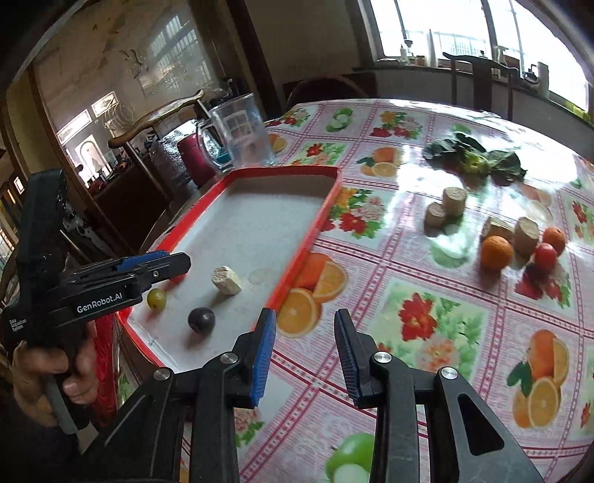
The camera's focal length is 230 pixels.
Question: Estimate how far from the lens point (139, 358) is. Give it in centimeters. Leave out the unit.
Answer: 19.6

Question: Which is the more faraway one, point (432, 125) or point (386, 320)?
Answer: point (432, 125)

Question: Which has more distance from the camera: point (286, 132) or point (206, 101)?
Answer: point (206, 101)

